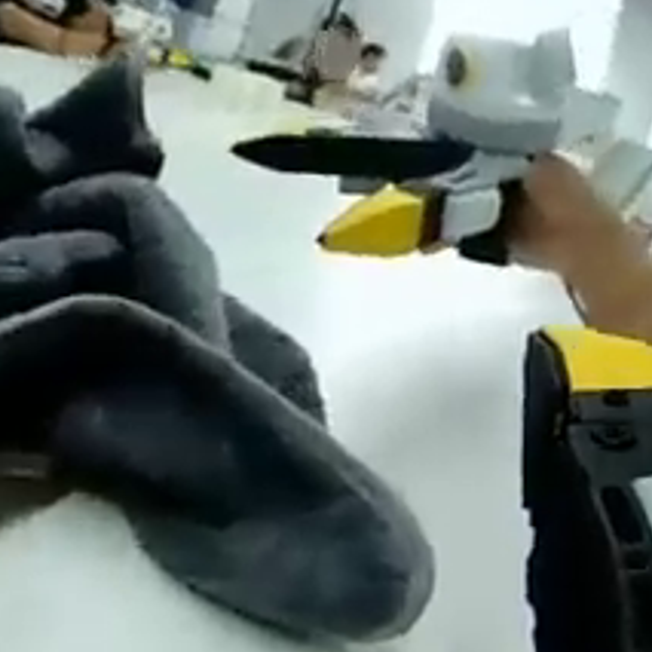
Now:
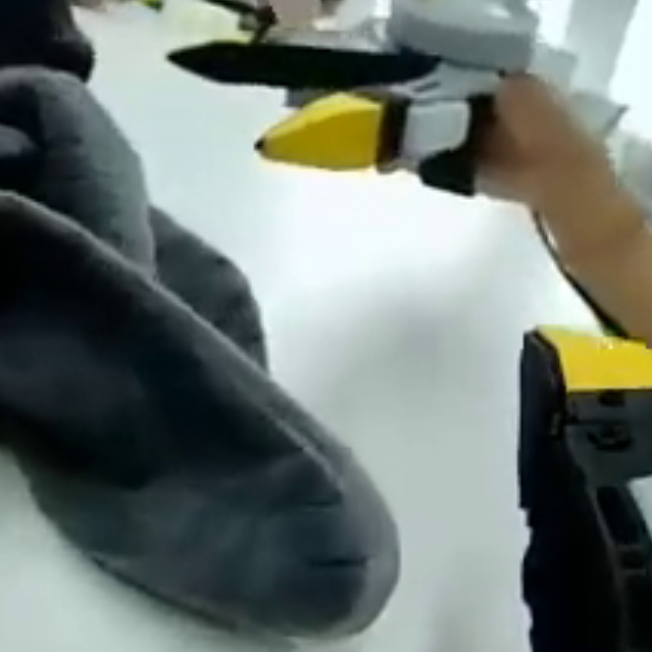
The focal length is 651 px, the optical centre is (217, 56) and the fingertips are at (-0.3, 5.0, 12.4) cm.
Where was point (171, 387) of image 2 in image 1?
[249, 445]
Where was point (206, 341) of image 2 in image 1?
[276, 408]
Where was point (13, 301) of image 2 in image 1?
[118, 381]
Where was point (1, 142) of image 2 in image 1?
[95, 246]
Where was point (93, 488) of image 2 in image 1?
[186, 528]
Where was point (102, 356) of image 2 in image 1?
[194, 423]
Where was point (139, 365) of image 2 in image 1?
[224, 429]
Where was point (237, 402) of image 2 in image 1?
[302, 454]
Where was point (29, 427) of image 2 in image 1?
[136, 482]
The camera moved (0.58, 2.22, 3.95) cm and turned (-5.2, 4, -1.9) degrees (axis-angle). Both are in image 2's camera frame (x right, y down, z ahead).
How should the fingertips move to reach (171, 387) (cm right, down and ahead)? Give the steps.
Same point in image 1: (249, 445)
Lens distortion: too large to triangulate
Estimated depth ≈ 14.7 cm
Right of the camera ≈ -1.1 cm
Down from the camera ≈ 8.3 cm
From the fingertips = (right, down, depth) − fingertips = (-1.1, 8.3, 14.7) − (-0.3, 5.0, 12.4) = (-0.8, 3.3, 2.3) cm
If I closed now, would that point be between the fingertips? no
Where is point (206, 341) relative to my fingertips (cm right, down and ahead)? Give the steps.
Same point in image 1: (276, 408)
Lens distortion: too large to triangulate
Estimated depth ≈ 15.3 cm
Right of the camera ≈ -0.3 cm
Down from the camera ≈ 7.2 cm
From the fingertips = (right, down, depth) − fingertips = (-0.3, 7.2, 15.3) − (-0.3, 5.0, 12.4) = (0.0, 2.2, 2.9) cm
If I closed now, would that point be between the fingertips? no
